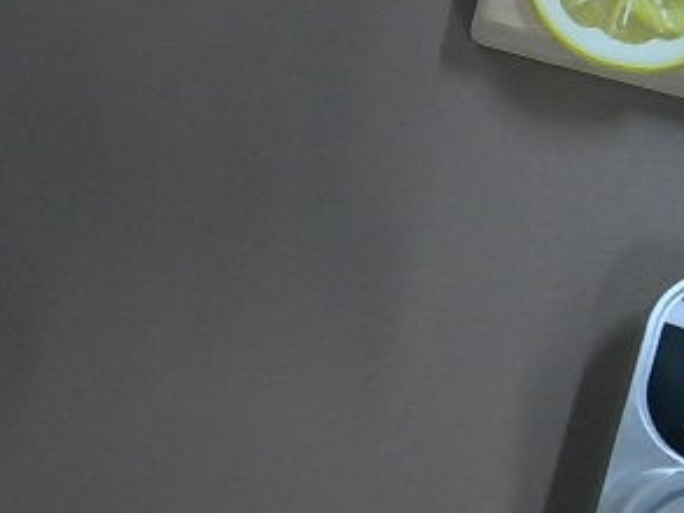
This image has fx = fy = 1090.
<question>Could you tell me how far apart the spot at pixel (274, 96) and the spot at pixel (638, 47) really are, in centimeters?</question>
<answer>10.0</answer>
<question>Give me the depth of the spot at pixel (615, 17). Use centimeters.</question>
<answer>29.1</answer>
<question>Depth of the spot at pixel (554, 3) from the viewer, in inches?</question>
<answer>11.5</answer>
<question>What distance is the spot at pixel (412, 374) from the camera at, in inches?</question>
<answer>11.5</answer>
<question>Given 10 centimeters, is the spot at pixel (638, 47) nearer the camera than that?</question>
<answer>no</answer>
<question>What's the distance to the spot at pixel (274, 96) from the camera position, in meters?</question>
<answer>0.305</answer>
